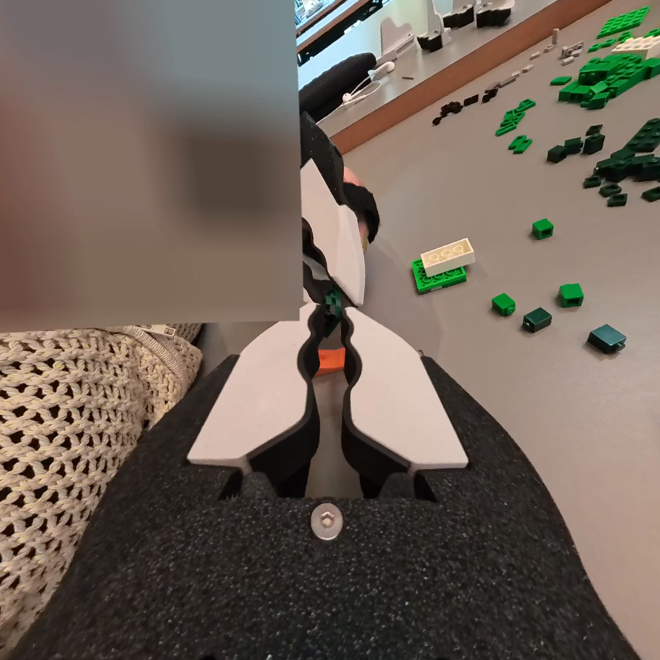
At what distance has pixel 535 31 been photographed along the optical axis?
1.128ft

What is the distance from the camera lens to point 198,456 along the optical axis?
0.063 meters

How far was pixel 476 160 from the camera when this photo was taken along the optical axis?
26.6 cm

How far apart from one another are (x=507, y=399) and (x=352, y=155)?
0.412 metres

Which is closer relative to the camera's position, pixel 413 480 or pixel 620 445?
pixel 413 480

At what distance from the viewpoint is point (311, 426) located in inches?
2.94

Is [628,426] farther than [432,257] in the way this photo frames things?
No

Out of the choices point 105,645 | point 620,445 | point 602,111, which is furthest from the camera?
point 602,111

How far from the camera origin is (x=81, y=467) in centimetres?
14.7

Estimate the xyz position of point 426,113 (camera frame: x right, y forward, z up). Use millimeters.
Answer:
(133, 383, 300)

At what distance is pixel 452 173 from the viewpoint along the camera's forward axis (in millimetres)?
273

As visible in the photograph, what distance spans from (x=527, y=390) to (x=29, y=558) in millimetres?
251

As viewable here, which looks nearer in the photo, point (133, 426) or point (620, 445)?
point (620, 445)

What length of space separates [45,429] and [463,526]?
0.186 meters

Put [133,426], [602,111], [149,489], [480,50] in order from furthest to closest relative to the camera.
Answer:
[480,50], [602,111], [133,426], [149,489]

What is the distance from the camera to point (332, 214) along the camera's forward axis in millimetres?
155

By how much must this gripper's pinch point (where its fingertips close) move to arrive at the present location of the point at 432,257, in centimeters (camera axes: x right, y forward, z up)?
(7.3, 5.4, 4.2)

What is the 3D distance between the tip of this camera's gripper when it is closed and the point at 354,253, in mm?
36

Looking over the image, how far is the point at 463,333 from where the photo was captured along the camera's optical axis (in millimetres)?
169

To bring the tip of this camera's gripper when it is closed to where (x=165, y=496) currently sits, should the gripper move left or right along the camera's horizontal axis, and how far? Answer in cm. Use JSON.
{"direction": "left", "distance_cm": 3.3}

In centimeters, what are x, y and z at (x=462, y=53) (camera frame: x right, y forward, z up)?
(17.6, 36.7, 36.6)

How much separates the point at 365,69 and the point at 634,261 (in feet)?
1.791

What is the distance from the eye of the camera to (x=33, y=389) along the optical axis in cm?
13.8

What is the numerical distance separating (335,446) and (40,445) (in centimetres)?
14.8

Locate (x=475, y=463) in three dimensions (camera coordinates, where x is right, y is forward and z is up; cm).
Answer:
(3.3, 6.3, -3.0)

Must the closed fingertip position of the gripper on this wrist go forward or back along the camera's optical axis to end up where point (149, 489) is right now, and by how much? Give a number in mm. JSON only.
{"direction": "back", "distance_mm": 86}

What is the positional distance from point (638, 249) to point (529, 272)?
0.050 meters
